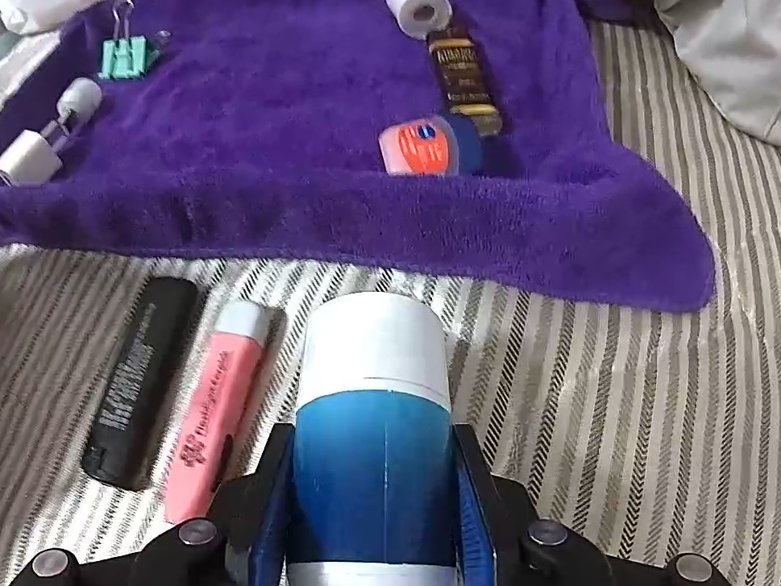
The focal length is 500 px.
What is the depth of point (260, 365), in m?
0.162
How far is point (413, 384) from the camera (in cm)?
10.8
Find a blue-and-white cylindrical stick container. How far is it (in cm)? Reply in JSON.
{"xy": [375, 449], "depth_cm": 9.6}
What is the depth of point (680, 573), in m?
0.063
